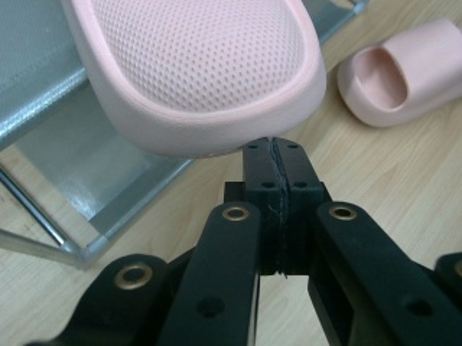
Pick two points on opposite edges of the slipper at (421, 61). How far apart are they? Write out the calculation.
Real size ≈ 9.6 cm
Opposite edges: (409, 31), (439, 106)
Size in the image = sqrt((439 - 409)^2 + (106 - 31)^2) = 81 px
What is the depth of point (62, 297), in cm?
27.2
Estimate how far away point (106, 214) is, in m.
0.300
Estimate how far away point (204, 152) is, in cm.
14.3
